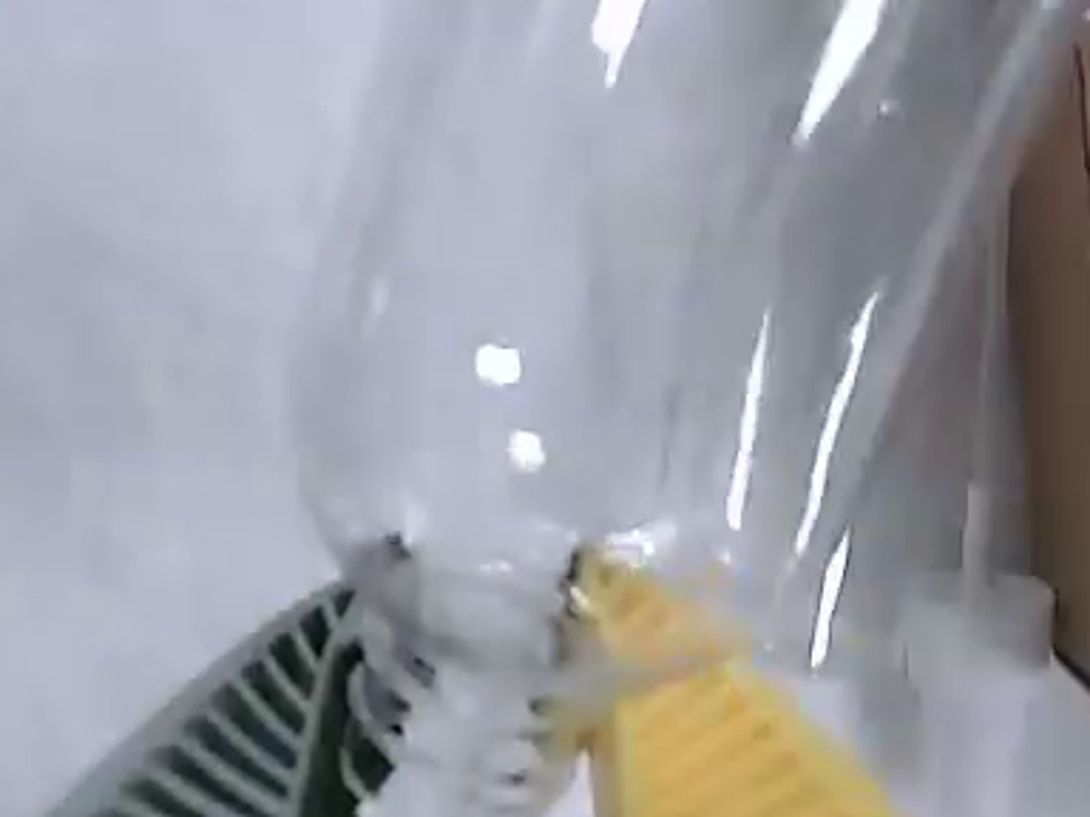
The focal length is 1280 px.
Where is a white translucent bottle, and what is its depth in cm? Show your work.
Pixel: (730, 38)
Opposite edges: (396, 44), (942, 261)
Span in pixels = sqrt((942 - 396)^2 + (261 - 44)^2) = 588 px
True span: about 9.7 cm
Distance = focal length * true span / span in pixels = 1280 * 9.7 / 588 = 21.1 cm
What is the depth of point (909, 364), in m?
0.21
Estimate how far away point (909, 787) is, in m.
0.22
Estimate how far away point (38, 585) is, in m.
0.23
